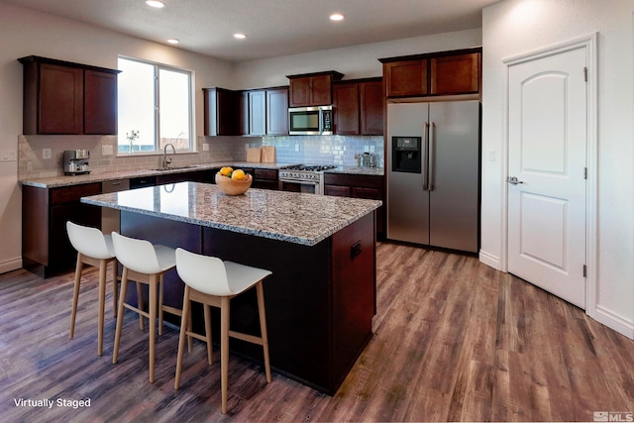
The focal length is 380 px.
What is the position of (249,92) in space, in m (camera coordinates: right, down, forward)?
(-1.12, -1.97, 6.32)

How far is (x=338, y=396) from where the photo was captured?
78.2 inches

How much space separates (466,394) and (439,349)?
1.52ft

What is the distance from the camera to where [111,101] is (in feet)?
14.6

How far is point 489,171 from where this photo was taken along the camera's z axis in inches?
158

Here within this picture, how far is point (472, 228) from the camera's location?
4395mm

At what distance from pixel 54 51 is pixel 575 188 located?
17.4 feet

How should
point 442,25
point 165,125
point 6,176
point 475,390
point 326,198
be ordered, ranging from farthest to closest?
point 165,125
point 442,25
point 6,176
point 326,198
point 475,390

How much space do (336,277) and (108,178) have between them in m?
3.23

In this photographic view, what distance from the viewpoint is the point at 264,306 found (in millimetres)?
2164

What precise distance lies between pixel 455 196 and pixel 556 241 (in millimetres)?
1341

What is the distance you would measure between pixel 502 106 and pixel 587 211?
1.35 metres

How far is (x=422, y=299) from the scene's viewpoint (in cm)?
322

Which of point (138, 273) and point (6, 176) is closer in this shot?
point (138, 273)

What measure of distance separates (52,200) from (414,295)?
3.53 meters

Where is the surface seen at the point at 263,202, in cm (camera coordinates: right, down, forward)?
(-37, -6, 259)

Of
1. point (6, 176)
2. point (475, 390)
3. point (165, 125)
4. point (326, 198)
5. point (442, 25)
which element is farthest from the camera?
point (165, 125)

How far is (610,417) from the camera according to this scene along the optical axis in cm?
182

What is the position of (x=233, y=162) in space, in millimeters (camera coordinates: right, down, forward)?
(-1431, -830, 6520)

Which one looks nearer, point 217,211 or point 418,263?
point 217,211

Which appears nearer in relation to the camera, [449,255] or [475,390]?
[475,390]

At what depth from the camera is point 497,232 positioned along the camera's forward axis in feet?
13.0

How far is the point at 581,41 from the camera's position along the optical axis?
2871mm
